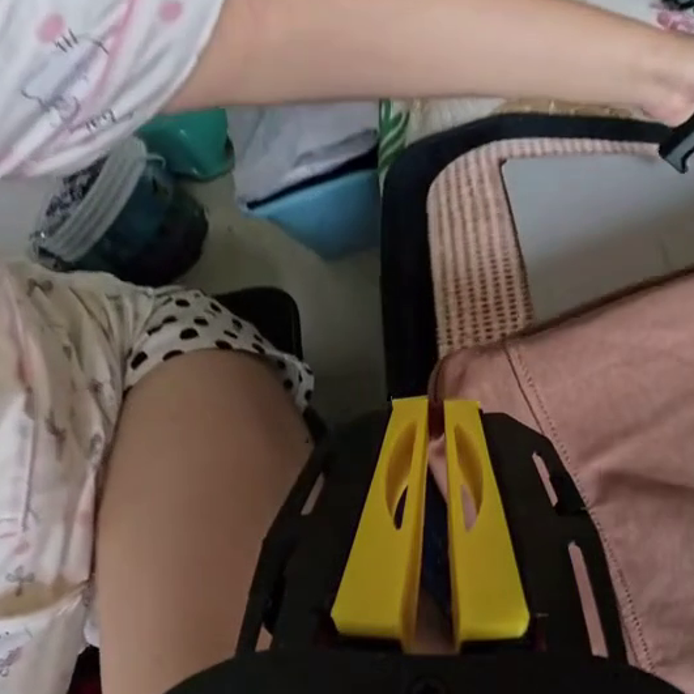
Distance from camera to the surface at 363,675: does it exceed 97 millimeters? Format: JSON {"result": false}
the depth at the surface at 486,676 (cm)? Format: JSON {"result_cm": 3.7}
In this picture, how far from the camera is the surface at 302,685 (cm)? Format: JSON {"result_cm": 4.1}
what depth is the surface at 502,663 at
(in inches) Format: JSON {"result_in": 1.5}
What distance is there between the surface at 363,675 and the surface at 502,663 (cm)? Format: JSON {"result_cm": 2.1}
